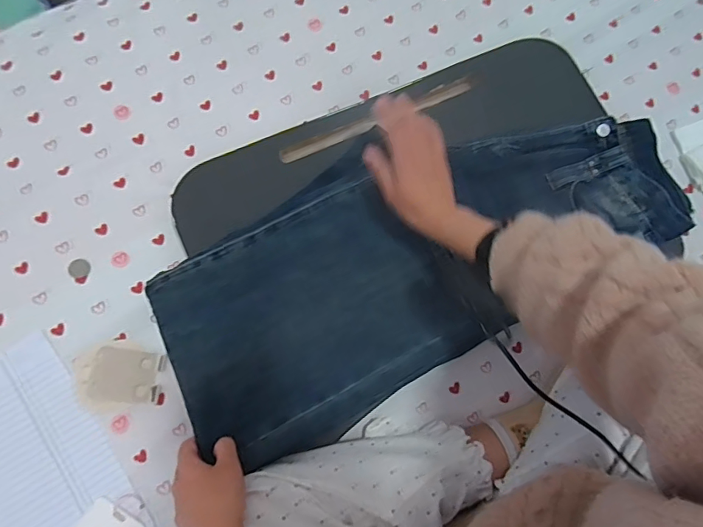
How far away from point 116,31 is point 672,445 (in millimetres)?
813

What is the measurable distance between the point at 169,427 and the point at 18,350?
199 millimetres

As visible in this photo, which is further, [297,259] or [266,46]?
[266,46]

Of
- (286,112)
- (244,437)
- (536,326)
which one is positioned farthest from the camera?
(286,112)

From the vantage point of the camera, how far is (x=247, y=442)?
0.532 metres

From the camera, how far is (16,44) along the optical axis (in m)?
0.717

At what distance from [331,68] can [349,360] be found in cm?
42.1

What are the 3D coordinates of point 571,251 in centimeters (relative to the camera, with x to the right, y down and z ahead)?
(18.6, -1.0, 37.9)

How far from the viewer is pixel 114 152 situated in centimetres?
66.8

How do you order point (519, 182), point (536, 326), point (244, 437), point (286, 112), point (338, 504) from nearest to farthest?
point (536, 326), point (338, 504), point (244, 437), point (519, 182), point (286, 112)

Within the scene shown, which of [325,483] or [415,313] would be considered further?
[415,313]

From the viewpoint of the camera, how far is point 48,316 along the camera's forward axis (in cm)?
61.4

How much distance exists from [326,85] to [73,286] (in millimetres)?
424

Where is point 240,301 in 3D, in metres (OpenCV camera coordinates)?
(-0.127, 0.045, 0.573)

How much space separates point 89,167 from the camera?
2.172 ft

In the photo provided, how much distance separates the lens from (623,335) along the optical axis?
0.320m

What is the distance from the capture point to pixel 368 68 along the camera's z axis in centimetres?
69.3

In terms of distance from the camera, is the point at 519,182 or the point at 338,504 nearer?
the point at 338,504

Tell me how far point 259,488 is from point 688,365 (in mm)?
406

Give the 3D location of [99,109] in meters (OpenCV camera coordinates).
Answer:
(-0.334, -0.207, 0.681)

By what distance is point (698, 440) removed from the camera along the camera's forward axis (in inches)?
8.88

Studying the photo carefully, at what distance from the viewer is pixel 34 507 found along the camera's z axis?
0.548 meters

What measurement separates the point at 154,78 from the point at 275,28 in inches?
7.25
